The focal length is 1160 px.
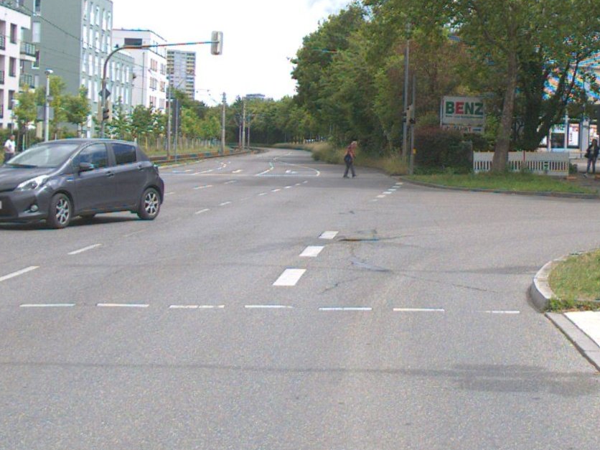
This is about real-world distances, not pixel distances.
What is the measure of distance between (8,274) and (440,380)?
24.0 feet

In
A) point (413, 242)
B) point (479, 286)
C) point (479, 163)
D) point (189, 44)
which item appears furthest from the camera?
point (189, 44)

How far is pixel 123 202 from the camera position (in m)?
21.8

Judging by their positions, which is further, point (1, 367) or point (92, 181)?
point (92, 181)

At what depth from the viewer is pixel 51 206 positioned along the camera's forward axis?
800 inches

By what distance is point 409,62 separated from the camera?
5710 cm

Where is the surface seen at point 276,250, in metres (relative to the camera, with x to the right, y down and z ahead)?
(-0.31, 0.34, 16.44)

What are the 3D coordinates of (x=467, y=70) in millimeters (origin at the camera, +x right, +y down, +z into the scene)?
(7642, -6690, 52216)

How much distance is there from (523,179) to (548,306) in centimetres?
3335

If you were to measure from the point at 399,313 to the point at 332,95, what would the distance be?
64.8 metres

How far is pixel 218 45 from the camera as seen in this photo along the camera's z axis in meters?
53.0

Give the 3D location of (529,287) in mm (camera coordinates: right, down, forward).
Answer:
(2516, 656, 12619)

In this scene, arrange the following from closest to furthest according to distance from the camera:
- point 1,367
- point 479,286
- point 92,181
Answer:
point 1,367 < point 479,286 < point 92,181

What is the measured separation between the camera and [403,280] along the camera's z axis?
13215 millimetres

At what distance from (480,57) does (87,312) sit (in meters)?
39.7

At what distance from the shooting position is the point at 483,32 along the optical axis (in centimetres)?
4873

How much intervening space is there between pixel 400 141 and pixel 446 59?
11.5 m

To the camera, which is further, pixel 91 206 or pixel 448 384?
pixel 91 206

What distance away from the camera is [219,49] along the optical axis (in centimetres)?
5306

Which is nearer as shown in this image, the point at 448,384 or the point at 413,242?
the point at 448,384

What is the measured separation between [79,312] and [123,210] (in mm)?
11175

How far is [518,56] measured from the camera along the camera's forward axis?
53979 mm

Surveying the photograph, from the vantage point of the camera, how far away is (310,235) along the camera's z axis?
19.0 meters
